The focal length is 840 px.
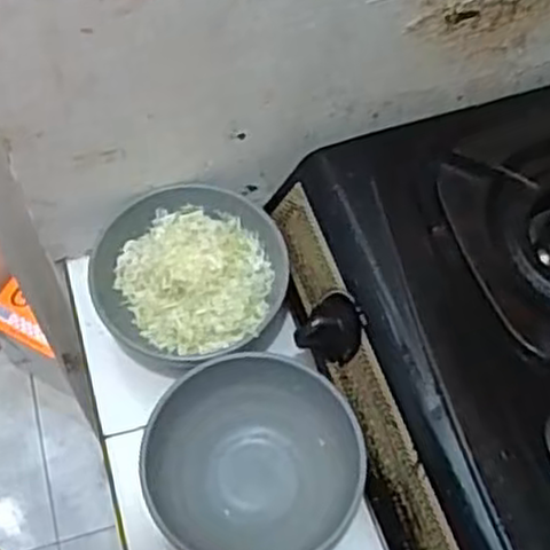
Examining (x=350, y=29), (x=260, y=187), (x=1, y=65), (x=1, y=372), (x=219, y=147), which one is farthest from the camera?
(x=1, y=372)

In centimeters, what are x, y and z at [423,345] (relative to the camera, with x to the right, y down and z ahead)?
(10.8, 5.1, 61.3)

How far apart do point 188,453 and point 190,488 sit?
2.7 cm

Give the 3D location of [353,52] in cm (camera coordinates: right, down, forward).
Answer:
(6.0, -17.0, 63.6)

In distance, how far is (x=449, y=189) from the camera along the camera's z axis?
2.154 feet

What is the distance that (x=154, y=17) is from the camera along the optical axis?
54.9cm

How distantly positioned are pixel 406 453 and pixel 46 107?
0.355m

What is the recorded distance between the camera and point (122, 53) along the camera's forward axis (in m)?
0.566

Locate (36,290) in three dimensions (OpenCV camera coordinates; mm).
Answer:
(-391, 25, 1372)

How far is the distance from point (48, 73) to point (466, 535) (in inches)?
16.38

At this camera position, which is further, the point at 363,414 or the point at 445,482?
the point at 363,414

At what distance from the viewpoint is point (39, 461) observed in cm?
150.0

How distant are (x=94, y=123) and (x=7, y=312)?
0.840 m

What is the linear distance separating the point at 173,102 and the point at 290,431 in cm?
27.1

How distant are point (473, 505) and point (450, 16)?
359 mm

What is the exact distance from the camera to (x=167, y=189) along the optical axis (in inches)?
28.28

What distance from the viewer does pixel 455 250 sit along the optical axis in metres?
0.651

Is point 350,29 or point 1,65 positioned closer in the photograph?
point 1,65

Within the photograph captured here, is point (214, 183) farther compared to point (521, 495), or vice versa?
point (214, 183)

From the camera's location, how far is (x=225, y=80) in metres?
0.622

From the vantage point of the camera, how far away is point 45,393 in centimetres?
152.9

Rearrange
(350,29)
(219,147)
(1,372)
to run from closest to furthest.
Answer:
(350,29) < (219,147) < (1,372)

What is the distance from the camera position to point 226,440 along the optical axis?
2.173ft
